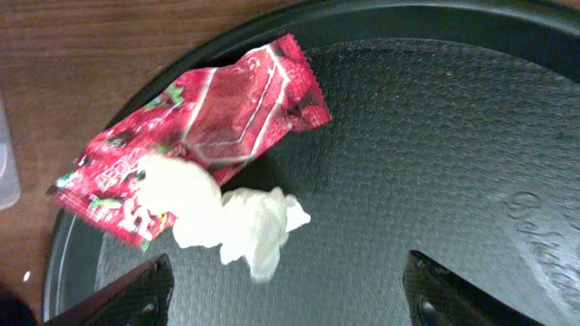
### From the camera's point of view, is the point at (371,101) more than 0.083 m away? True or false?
true

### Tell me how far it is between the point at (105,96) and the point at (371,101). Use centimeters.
14.3

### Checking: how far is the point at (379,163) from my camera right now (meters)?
0.150

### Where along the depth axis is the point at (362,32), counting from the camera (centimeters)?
13.7

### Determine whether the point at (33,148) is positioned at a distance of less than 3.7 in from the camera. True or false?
false

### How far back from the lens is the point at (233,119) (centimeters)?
13.6

